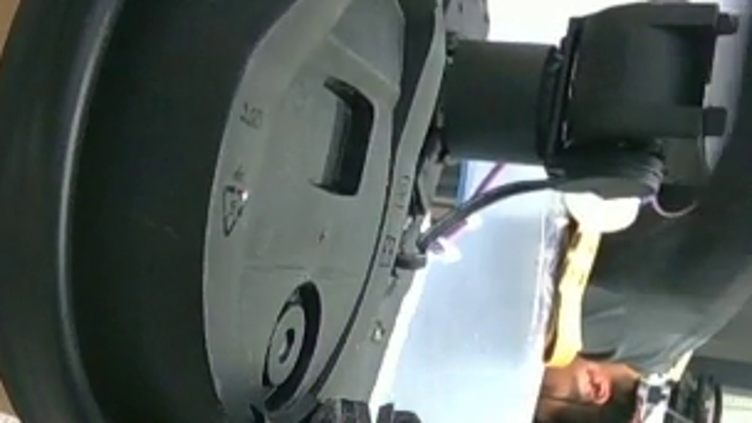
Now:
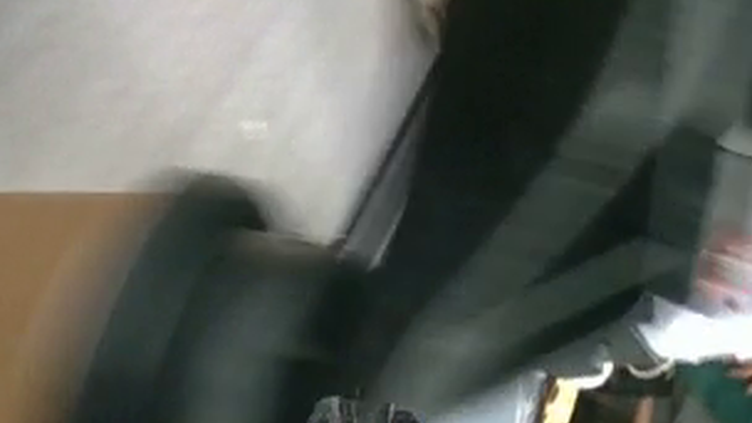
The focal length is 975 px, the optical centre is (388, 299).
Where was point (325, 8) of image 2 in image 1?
out of view
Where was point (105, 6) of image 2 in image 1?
out of view
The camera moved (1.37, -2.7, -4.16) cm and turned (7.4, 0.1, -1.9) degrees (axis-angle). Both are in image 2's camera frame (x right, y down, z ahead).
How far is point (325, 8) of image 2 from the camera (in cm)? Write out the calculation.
Match in image 1: out of view, so can't triangulate
Estimated depth ≈ 43.1 cm
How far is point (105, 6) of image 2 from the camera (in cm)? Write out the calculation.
Match in image 1: out of view, so can't triangulate
Estimated depth ≈ 28.5 cm
